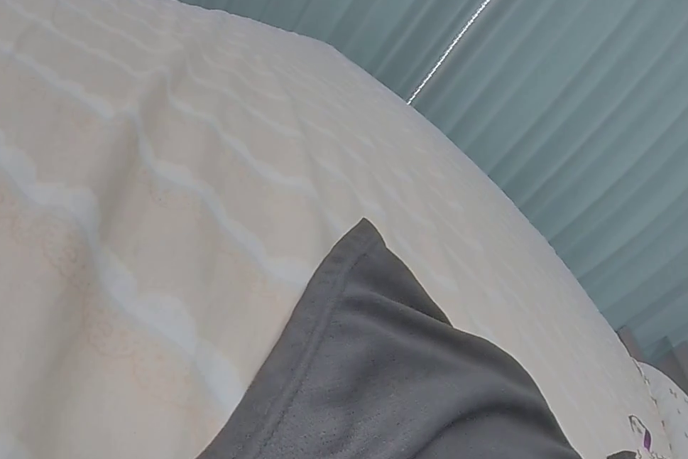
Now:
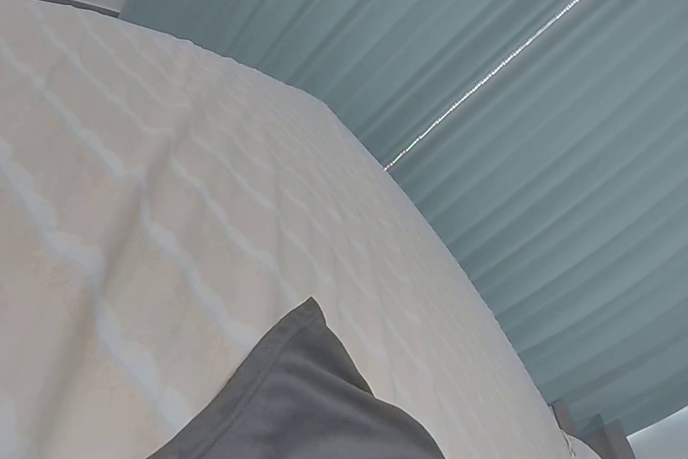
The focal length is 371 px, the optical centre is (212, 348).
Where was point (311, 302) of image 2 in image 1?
[365, 224]
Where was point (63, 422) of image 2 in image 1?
[59, 407]
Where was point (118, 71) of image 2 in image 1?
[97, 29]
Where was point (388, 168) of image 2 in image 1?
[409, 101]
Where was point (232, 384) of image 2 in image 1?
[286, 330]
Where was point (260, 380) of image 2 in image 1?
[320, 321]
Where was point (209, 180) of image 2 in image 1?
[218, 113]
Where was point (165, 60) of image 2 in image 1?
[148, 16]
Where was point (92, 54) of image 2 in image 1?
[67, 18]
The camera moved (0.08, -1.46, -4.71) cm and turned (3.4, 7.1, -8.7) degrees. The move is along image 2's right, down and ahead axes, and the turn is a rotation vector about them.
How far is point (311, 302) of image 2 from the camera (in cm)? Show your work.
Match in image 1: (365, 224)
Lens distortion: too large to triangulate
Depth ≈ 28.3 cm
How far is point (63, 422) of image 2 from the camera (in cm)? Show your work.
Match in image 1: (59, 407)
Lens distortion: too large to triangulate
Depth ≈ 14.3 cm
